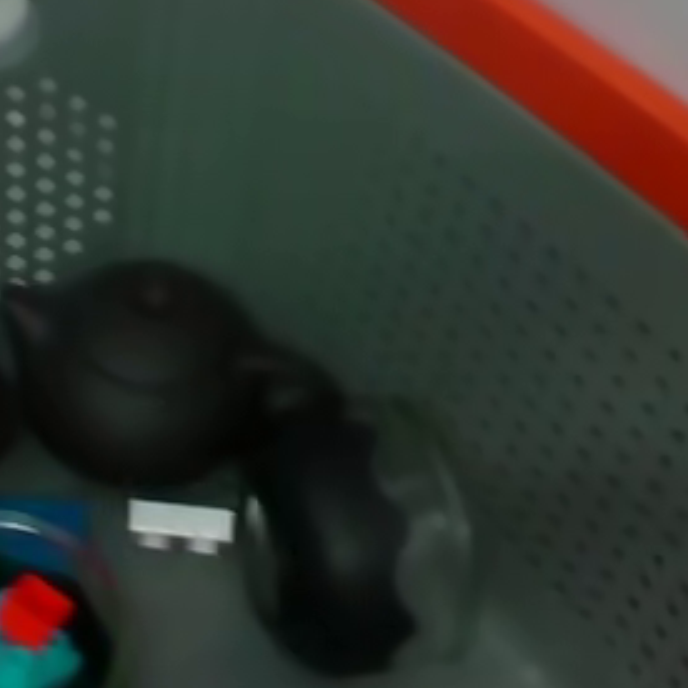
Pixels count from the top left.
<question>the dark teapot how wide
[inches]</question>
<answer>roughly 3.2 in</answer>
<question>How far from the camera would you say the dark teapot is? [inches]</question>
<answer>roughly 17.8 in</answer>
